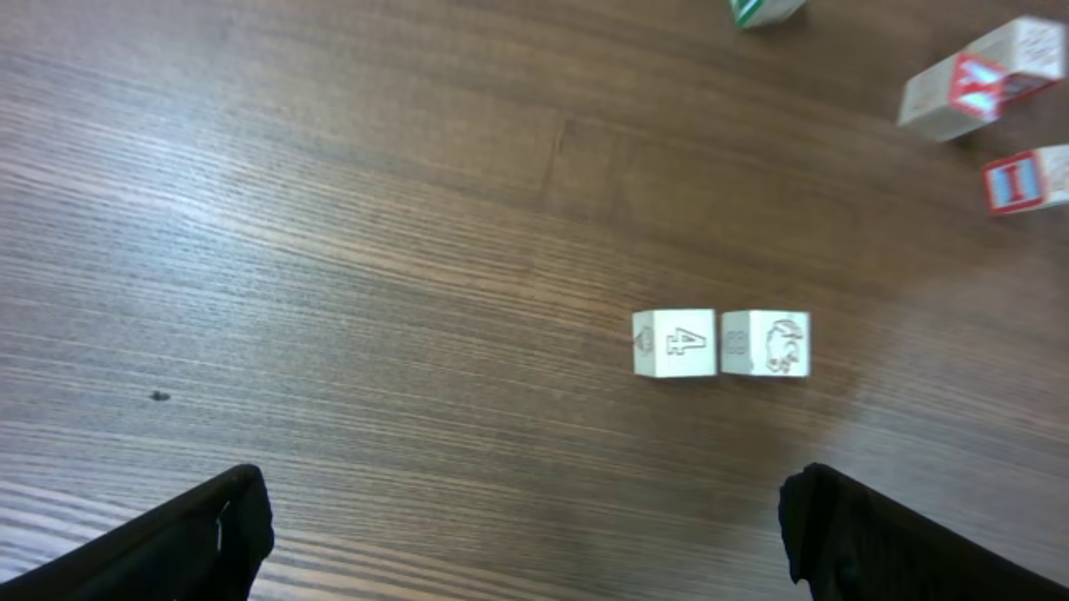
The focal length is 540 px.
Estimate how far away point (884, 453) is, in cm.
28.6
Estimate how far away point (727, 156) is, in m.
0.28
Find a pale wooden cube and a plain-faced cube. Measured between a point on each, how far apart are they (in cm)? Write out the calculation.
Pale wooden cube: pixel (1023, 44), depth ≈ 28.4 cm
Plain-faced cube: pixel (952, 101), depth ≈ 27.4 cm
Offset in the image plane ≈ 5.5 cm
Depth offset = 28.4 - 27.4 = 1.0 cm
Straight-line distance = √(offset in the image plane² + depth offset²) = √(5.5² + 1.0²) = 5.6 cm
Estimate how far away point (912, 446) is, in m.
0.29
